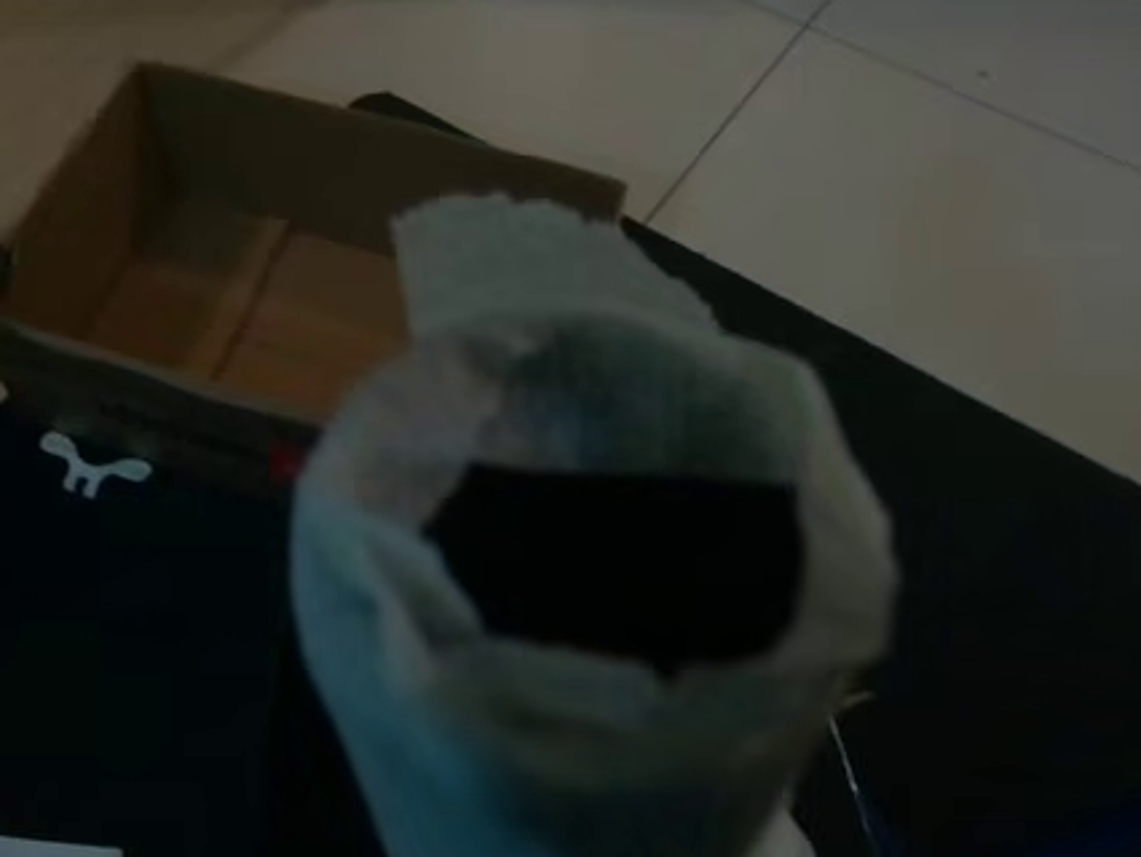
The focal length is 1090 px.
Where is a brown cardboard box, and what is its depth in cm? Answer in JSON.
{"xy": [191, 295], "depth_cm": 101.0}
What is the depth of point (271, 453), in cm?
75.8
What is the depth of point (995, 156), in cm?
127.1
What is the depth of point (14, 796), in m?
0.718
